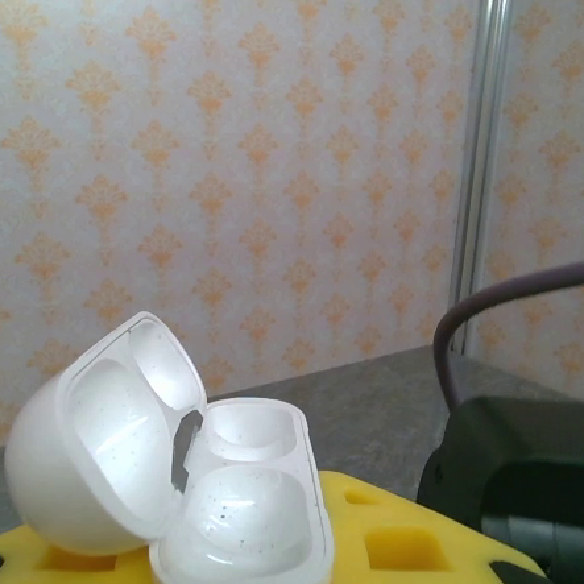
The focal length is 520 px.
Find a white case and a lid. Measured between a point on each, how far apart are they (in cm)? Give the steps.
White case: at (241, 549), depth ≈ 6.0 cm
Lid: at (128, 397), depth ≈ 7.1 cm
Gap across the image ≈ 2.2 cm
Depth gap = 7.1 - 6.0 = 1.1 cm
Total distance = sqrt(gap across the image^2 + depth gap^2) = sqrt(2.2^2 + 1.1^2) = 2.5 cm
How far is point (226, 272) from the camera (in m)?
0.71
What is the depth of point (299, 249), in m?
0.76
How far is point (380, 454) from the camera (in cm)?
59.9
